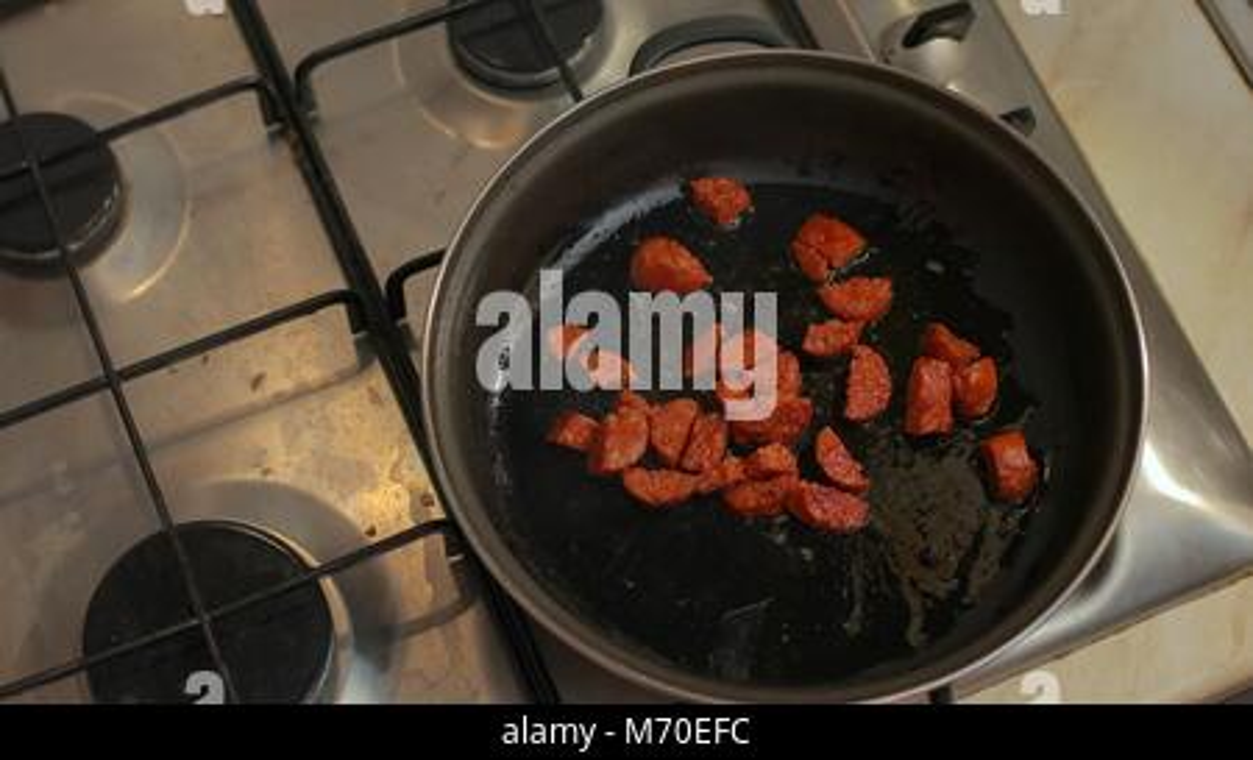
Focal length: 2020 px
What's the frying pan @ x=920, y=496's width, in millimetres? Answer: roughly 296 millimetres
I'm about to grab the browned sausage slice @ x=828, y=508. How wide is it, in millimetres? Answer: roughly 17 millimetres
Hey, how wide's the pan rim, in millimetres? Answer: roughly 258 millimetres
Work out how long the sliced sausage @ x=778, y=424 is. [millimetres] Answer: roughly 33 millimetres
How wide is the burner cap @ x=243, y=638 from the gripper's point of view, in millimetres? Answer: roughly 95 millimetres
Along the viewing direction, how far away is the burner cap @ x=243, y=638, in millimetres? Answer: roughly 781 millimetres
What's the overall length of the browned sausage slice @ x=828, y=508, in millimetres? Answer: roughly 33 millimetres
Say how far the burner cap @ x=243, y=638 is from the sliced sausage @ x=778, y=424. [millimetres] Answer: roughly 231 millimetres
